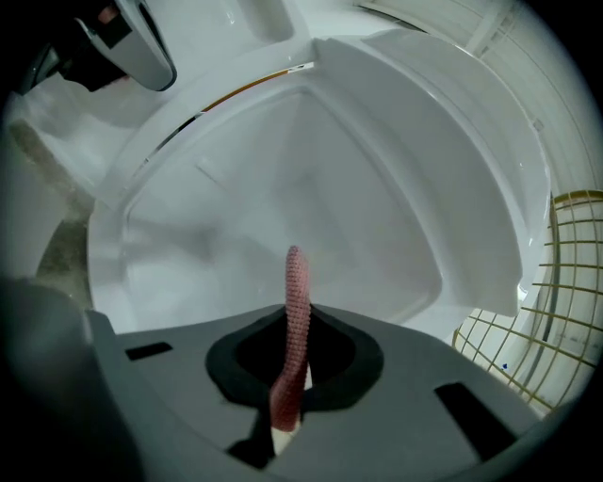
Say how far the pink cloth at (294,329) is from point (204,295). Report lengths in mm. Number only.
255
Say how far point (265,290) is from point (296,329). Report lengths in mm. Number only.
177
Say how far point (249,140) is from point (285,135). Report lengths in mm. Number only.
47
